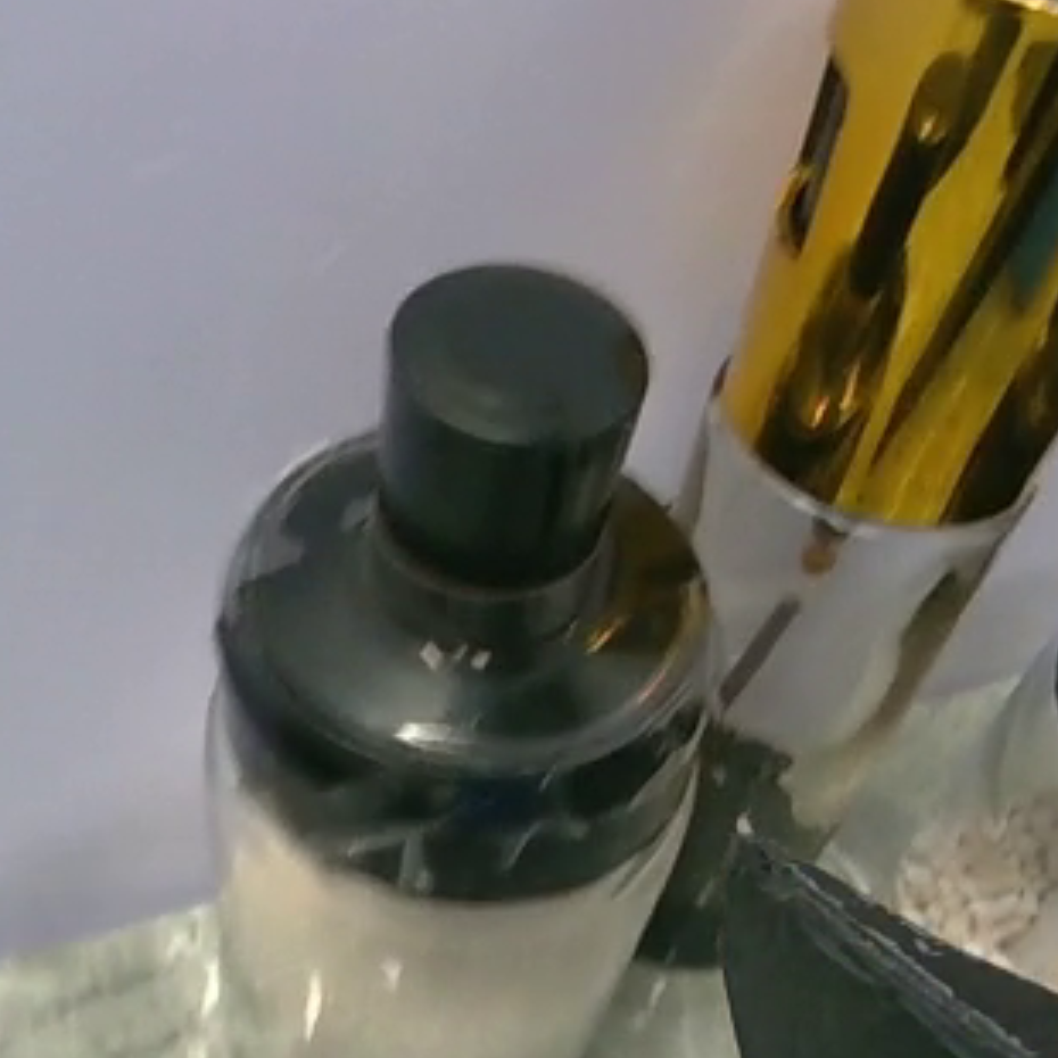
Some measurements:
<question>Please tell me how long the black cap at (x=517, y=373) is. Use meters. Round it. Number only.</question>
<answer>0.03</answer>
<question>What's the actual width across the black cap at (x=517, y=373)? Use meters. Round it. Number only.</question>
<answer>0.02</answer>
